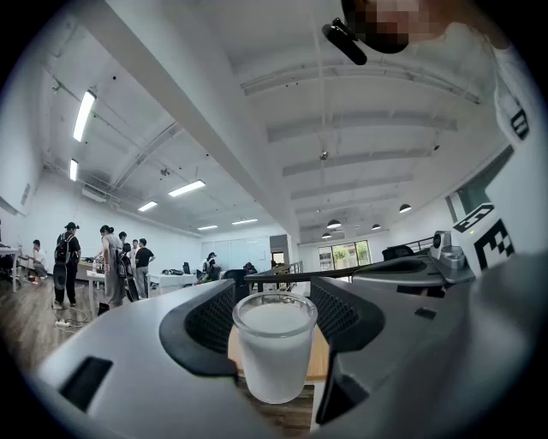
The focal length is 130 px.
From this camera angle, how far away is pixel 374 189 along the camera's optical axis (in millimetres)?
4706

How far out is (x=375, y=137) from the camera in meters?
2.512

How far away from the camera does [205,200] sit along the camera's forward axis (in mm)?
4962

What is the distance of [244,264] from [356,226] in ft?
20.796

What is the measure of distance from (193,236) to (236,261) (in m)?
2.820

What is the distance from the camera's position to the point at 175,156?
2.651 m

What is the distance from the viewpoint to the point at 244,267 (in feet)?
19.009

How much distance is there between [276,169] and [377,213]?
6.896 meters

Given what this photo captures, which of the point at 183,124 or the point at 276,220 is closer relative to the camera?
the point at 183,124

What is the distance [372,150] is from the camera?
284.9 centimetres

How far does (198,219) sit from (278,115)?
6.565 m

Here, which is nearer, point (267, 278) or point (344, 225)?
point (267, 278)

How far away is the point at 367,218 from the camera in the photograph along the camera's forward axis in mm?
6629

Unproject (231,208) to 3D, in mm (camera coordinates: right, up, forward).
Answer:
(-1934, 470, 5963)

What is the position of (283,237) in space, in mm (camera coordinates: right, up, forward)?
(554, -894, 6200)

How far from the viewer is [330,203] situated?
5.914 m

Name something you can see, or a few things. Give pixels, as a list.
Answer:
- cup [274, 344]
